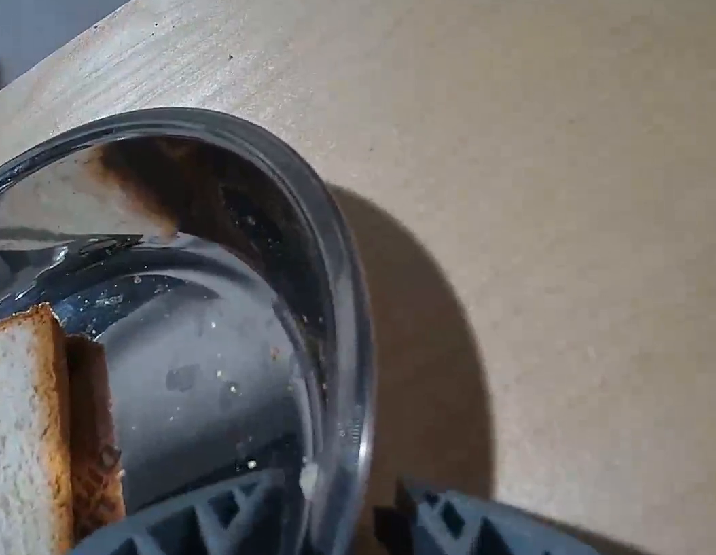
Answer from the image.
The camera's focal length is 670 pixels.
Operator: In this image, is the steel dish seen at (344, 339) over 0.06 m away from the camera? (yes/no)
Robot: yes
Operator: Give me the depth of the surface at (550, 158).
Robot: 0.161 m
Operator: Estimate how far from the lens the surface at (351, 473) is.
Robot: 0.094 m
